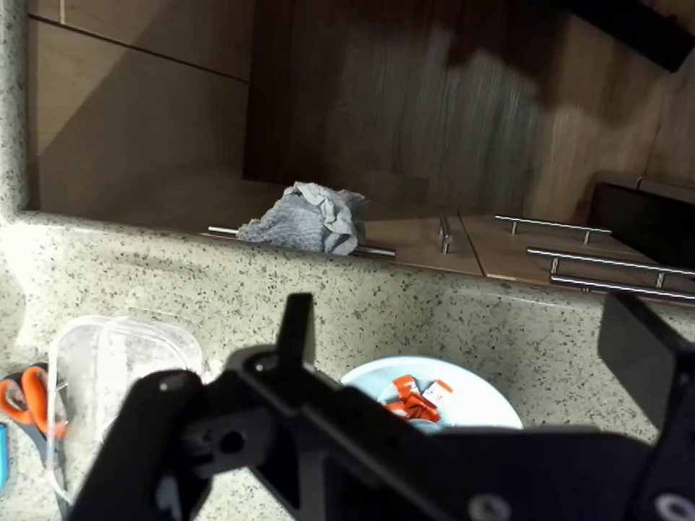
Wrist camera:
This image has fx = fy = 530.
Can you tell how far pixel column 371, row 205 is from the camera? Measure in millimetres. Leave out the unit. 1150
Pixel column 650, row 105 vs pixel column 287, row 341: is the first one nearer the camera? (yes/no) no
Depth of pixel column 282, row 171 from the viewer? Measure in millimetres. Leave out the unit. 1340
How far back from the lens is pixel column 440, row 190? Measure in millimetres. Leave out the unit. 1309
